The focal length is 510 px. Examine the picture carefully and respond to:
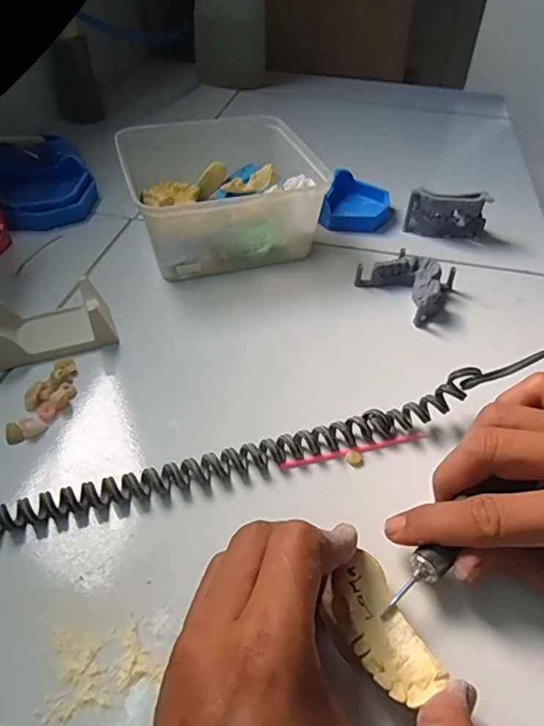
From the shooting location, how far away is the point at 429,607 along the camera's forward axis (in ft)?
0.815

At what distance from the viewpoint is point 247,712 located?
0.156 meters

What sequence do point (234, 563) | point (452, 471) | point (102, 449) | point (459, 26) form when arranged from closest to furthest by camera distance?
point (234, 563)
point (452, 471)
point (102, 449)
point (459, 26)

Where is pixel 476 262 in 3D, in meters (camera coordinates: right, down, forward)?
(0.185, -0.091, 0.465)

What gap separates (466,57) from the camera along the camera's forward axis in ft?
4.412

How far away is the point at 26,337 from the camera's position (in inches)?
14.39

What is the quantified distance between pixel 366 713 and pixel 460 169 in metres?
0.735

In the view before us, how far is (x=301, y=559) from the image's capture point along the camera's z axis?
0.195 metres

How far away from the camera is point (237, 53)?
0.743 m

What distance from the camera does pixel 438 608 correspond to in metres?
0.249

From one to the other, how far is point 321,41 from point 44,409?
726mm

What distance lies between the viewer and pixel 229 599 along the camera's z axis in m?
0.192

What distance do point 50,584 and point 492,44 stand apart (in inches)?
73.55

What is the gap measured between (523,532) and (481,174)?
2.170 feet

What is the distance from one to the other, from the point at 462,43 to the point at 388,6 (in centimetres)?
71.9

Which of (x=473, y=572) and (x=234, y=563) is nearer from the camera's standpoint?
(x=234, y=563)

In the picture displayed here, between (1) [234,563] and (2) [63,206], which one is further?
(2) [63,206]

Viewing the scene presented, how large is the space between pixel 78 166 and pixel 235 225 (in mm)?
198

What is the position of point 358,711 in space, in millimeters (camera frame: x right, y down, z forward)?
(37, 149, 219)

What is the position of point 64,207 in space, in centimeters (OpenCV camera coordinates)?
(-19.3, -14.5, 47.7)

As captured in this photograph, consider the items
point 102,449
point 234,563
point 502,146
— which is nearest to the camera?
point 234,563

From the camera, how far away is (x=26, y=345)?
35.9cm

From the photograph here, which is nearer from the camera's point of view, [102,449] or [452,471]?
[452,471]
